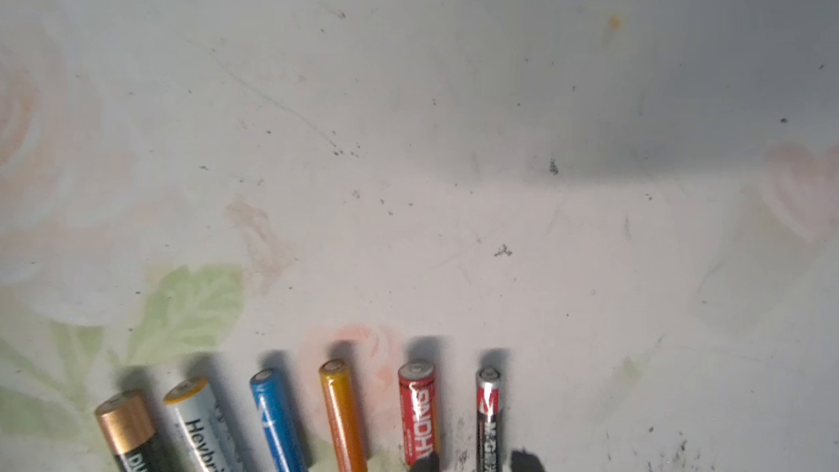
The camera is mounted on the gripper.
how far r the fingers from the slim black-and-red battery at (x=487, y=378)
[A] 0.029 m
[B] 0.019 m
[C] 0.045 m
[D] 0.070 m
[D] 0.070 m
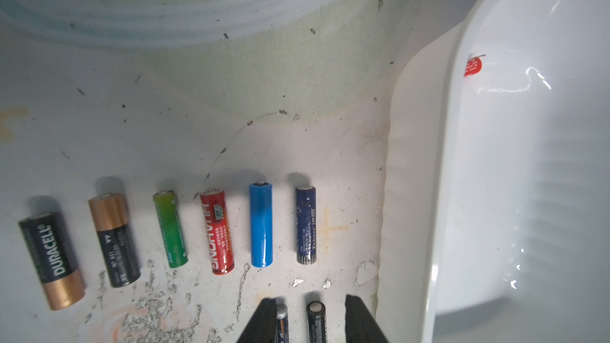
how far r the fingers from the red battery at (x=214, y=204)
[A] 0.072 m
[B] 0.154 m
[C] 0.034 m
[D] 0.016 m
[A] 0.072 m
